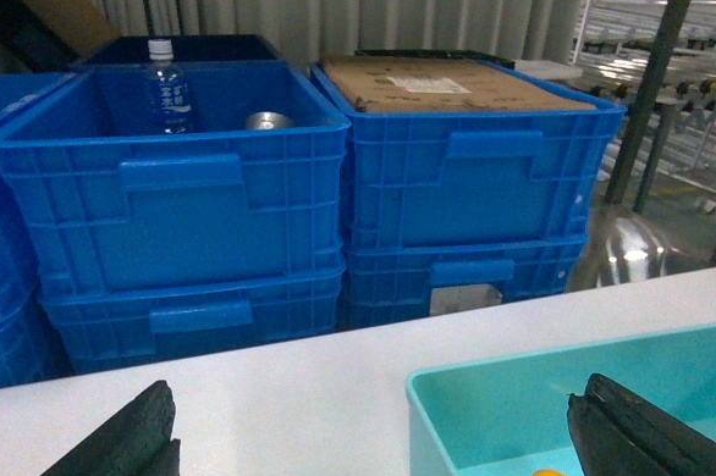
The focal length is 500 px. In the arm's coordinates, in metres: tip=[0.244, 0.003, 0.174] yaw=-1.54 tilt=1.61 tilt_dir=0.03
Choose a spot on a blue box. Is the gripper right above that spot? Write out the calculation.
Blue box: pixel (438, 400)
Where the gripper would land: below the picture
Offset right in the picture: about 0.062 m
Offset up in the picture: about 0.178 m
Picture right, in the arm's axes = (cos(yaw), sin(yaw)) = (cos(-1.54), sin(-1.54)) = (0.031, -1.000)
Picture up, in the arm's axes = (-sin(yaw), cos(yaw)) = (1.000, 0.031)
Move = offset right * picture right + offset up * picture up = 0.062 * (0.031, -1.000) + 0.178 * (1.000, 0.031) = (0.180, -0.056) m
Goal = tip + move = (0.244, 0.003) + (0.180, -0.056) = (0.424, -0.053) m
Length of the move = sqrt(0.180^2 + (-0.056)^2) = 0.189 m
Lined up (within 0.02 m)? 0.189 >= 0.02, so no
